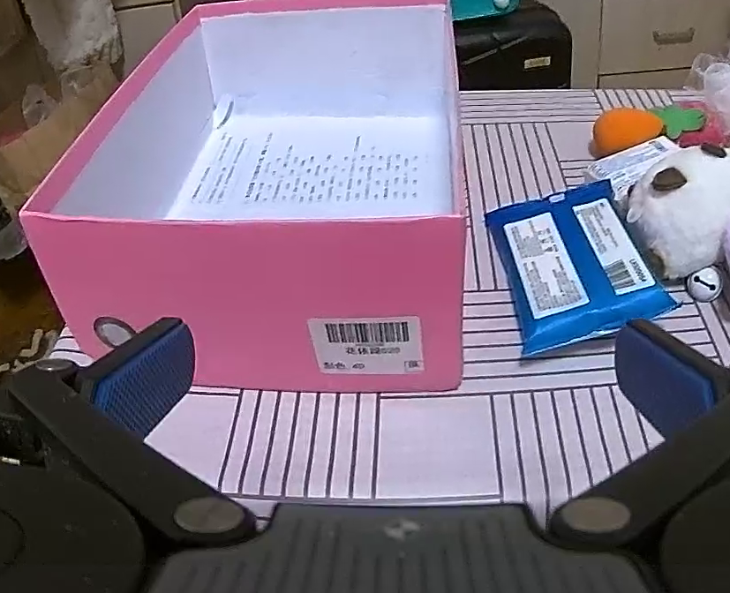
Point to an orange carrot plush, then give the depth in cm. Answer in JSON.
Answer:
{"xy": [629, 127], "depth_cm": 43.7}

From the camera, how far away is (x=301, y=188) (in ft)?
1.53

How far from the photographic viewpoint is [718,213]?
0.33 meters

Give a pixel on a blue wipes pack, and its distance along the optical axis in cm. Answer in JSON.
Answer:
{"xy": [576, 266], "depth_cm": 35.0}

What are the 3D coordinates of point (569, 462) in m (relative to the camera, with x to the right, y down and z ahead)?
(0.092, 0.079, 0.287)

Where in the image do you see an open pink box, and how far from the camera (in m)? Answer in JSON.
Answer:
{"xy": [250, 262], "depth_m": 0.270}

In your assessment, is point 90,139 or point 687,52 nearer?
point 90,139

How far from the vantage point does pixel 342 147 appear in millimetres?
499

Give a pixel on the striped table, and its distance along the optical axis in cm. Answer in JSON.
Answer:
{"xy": [391, 439], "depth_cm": 30.9}

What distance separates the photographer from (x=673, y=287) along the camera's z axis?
36.1cm

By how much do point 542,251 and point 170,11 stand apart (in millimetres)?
1154

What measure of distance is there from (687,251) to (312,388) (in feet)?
0.71

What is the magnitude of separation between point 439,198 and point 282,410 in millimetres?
190

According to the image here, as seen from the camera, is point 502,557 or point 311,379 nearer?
point 502,557

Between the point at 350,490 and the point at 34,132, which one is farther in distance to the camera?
the point at 34,132

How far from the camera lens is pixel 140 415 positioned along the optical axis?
0.12 m

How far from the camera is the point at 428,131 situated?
506mm

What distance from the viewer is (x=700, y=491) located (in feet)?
0.22

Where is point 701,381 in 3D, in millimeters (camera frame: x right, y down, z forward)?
(55, 16, 100)

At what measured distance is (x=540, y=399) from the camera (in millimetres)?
317

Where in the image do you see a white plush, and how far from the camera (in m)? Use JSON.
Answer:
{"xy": [700, 209], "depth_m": 0.327}

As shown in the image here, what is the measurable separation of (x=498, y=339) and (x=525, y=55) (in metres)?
0.80
